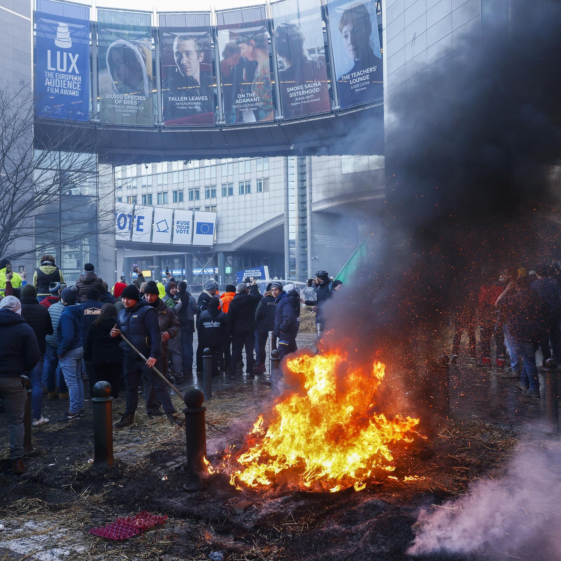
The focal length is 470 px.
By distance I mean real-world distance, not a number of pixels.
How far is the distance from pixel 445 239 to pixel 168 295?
5630 millimetres

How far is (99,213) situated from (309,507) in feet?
58.5

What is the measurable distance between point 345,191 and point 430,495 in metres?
4.69

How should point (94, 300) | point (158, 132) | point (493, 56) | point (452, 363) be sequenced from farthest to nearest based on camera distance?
point (158, 132) → point (452, 363) → point (94, 300) → point (493, 56)

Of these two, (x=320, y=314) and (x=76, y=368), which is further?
(x=320, y=314)

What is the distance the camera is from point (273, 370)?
791cm

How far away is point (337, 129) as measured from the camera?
25641 millimetres

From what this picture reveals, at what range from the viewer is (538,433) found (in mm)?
5562

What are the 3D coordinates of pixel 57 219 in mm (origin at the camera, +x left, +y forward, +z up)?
(8709, 18484, 2373)

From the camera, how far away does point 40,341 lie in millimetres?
6758

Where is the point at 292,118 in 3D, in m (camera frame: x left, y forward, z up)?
(-0.68, 26.00, 8.92)

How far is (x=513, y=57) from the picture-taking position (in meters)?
5.79

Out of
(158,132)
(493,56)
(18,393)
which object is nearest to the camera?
(18,393)

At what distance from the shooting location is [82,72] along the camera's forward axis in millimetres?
23469

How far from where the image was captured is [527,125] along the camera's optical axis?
5.81 meters

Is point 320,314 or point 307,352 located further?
point 320,314

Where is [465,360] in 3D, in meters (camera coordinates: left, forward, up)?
(-4.05, 10.32, -1.76)

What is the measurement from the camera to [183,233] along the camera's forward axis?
1511 inches

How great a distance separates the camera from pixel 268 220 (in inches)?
1667

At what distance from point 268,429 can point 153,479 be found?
4.04 feet

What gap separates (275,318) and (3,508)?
225 inches

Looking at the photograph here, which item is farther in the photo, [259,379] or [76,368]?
[259,379]

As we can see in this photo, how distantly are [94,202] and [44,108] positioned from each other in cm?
564
